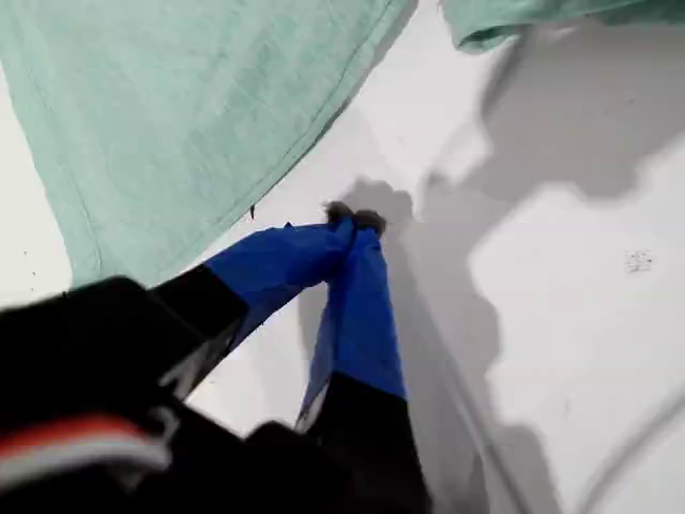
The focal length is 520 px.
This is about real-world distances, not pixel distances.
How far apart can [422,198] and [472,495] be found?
103 millimetres

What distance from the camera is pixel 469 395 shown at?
0.586ft

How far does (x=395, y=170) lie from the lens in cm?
18.0

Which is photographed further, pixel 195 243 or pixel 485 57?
pixel 195 243

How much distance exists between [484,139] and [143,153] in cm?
15.4

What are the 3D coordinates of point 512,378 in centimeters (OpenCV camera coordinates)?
(5.6, 3.9, 17.1)

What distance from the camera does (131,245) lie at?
249mm

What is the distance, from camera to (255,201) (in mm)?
211

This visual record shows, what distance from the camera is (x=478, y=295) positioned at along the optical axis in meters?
0.173

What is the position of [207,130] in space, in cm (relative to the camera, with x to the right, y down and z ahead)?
(-5.5, -5.3, 21.9)

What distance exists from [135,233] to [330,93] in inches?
4.65

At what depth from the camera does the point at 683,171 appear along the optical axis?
141mm

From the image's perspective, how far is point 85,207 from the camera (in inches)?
10.40

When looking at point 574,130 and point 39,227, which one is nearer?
point 574,130

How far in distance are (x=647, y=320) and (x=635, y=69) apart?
0.070 m

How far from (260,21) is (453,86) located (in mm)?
81

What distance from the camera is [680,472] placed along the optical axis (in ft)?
0.489

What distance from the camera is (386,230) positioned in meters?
0.184

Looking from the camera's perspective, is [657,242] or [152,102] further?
[152,102]

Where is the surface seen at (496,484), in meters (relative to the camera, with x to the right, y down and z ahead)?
(0.053, 0.076, 0.177)

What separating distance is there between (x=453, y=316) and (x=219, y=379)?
0.111m
